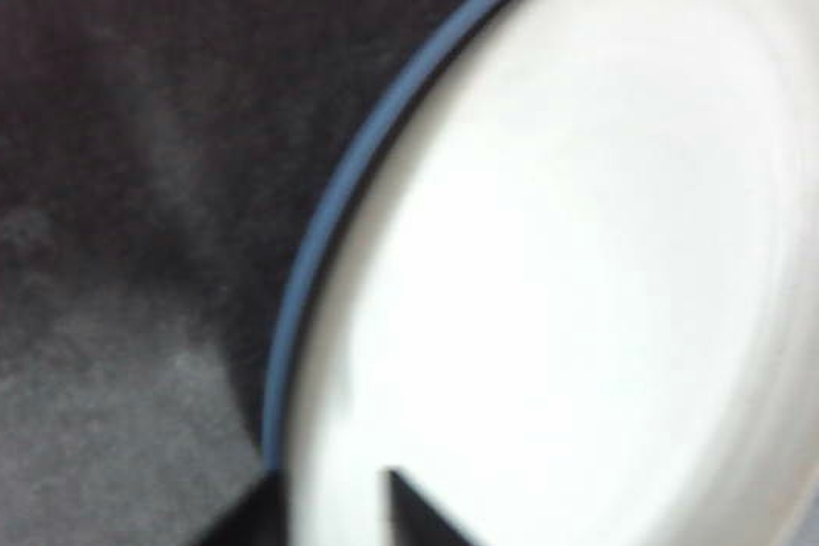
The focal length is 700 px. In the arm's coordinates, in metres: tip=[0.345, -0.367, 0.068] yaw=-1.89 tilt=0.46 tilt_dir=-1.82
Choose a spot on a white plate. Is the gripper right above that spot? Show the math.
White plate: at (563, 327)
Going straight down, the gripper lands at: (277, 419)
Error right in the image ≈ 0.070 m
Error up in the image ≈ 0.012 m
Image right, in the arm's axes = (cos(yaw), sin(yaw)) = (cos(-1.89), sin(-1.89)) = (-0.314, -0.949)
Image up, in the arm's axes = (-sin(yaw), cos(yaw)) = (0.949, -0.314)
Move = error right × image right + error up × image up = 0.070 × (-0.314, -0.949) + 0.012 × (0.949, -0.314) = (-0.011, -0.070) m
Goal = tip + move = (0.345, -0.367) + (-0.011, -0.070) = (0.334, -0.437) m
Length of the move = √((-0.011)² + (-0.070)²) = 0.071 m
Lined up (within 0.02 m)? 0.071 ≥ 0.02, so no
